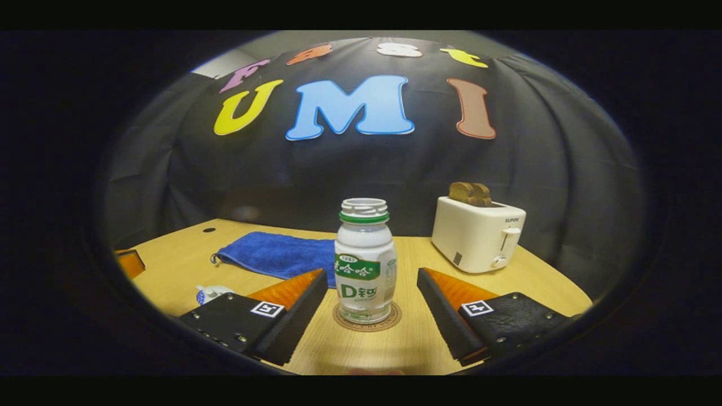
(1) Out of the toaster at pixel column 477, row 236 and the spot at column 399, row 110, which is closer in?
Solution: The toaster at pixel column 477, row 236
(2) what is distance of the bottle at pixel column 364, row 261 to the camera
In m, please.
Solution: 0.139 m
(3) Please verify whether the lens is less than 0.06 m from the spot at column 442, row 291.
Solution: No
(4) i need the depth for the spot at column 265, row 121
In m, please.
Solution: 0.381 m
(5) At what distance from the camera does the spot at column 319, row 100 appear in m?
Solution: 0.348 m
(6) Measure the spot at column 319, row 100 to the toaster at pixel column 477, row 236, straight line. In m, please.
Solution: 0.527 m
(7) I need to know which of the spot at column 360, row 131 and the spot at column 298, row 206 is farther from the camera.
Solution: The spot at column 298, row 206
